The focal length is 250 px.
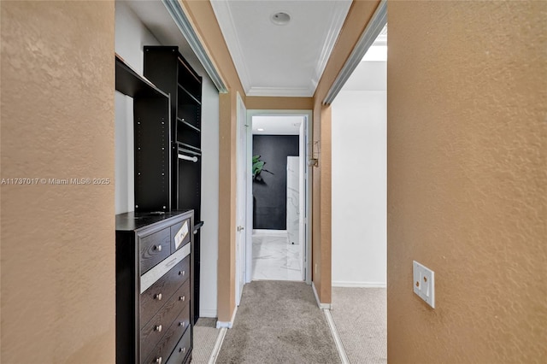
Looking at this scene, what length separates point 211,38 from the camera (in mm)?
1707

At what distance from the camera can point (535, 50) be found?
0.46m

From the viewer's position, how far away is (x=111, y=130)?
69cm

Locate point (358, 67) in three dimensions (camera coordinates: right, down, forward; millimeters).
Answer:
(907, -1216, 2619)

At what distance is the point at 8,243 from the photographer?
406mm

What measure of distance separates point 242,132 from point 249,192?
90cm

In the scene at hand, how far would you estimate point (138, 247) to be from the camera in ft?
3.50

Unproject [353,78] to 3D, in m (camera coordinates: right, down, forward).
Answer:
(0.94, -1.22, 2.88)

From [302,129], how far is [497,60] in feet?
10.9

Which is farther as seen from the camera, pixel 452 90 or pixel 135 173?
pixel 135 173

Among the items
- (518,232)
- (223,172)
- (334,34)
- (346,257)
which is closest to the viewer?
(518,232)

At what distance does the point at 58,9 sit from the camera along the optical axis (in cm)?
50

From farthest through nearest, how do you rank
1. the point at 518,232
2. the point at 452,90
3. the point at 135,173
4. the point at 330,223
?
1. the point at 330,223
2. the point at 135,173
3. the point at 452,90
4. the point at 518,232

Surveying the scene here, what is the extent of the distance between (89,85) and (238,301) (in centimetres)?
275

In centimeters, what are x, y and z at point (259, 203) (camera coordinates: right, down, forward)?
(-38, 59, 668)

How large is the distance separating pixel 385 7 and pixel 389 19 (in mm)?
147

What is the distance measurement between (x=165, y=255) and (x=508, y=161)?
1411 mm

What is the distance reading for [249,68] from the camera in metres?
2.74

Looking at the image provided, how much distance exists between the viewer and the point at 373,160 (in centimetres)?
331

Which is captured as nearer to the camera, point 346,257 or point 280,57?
point 280,57

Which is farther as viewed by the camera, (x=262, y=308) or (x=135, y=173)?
(x=262, y=308)

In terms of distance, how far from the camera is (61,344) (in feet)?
1.68

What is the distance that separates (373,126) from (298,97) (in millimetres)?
1082
